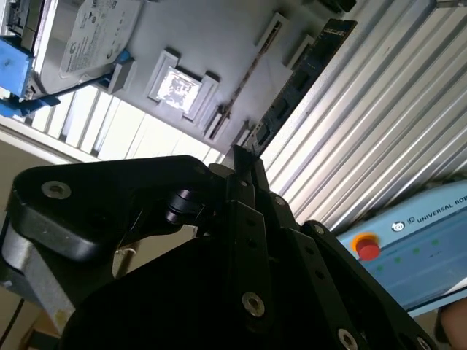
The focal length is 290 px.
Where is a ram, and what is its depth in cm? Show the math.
Pixel: (299, 81)
Opposite edges: (249, 149), (343, 20)
Span in the image = sqrt((343 - 249)^2 + (149 - 20)^2) = 160 px
Physical span ≈ 7.5 cm
Depth = focal length * physical span / span in the image = 290 * 7.5 / 160 = 13.6 cm
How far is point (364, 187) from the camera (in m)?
0.39
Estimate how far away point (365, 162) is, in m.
0.37
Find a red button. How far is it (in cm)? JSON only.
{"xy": [368, 249], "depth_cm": 37.7}
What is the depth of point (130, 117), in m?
0.34
